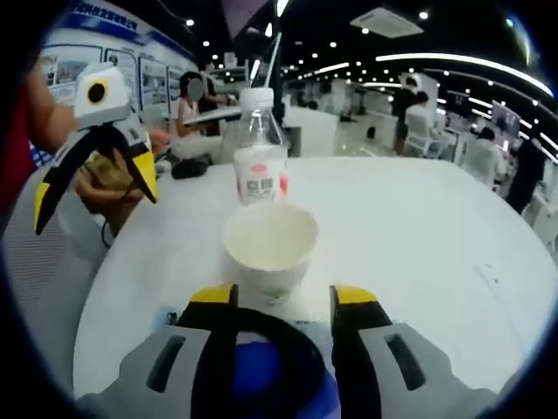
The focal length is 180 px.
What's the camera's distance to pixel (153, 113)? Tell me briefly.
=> Approximately 6.7 ft.
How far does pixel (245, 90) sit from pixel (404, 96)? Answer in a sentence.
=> I get 11.5 ft.
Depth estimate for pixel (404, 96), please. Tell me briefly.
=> Somewhere near 7.5 ft.
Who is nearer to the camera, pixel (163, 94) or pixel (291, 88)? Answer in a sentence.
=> Pixel (163, 94) is closest.
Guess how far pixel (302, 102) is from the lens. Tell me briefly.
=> 13.3 ft.
